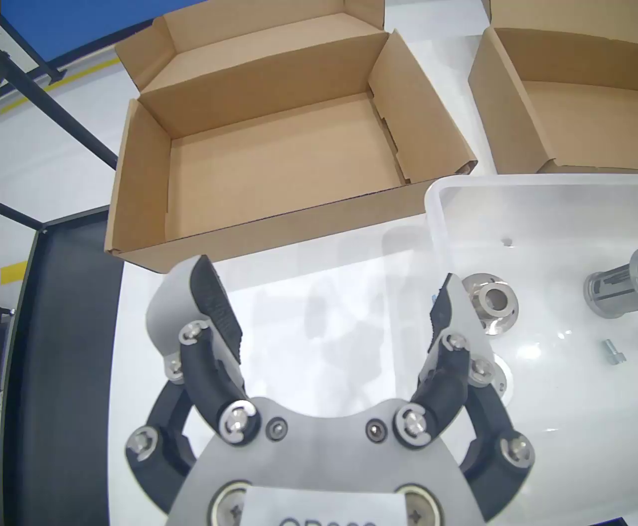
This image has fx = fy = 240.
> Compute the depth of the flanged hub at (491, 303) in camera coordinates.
I'd say 0.209 m.
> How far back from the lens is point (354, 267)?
Approximately 0.250 m.
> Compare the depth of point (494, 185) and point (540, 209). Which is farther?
I think point (540, 209).
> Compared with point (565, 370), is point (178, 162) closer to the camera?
No.
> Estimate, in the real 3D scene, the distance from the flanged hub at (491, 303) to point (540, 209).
~0.087 m
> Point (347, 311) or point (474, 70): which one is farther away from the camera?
point (474, 70)
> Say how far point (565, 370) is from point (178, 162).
roughly 0.494 m
